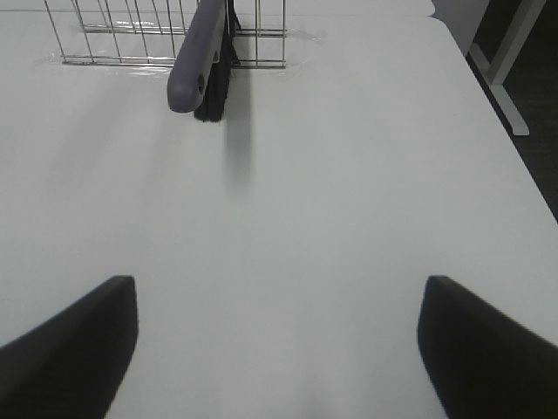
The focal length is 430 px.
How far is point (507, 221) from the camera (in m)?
0.439
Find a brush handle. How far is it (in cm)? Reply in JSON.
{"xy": [198, 52], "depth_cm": 38.4}
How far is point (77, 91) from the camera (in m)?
0.549
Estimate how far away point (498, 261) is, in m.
0.408
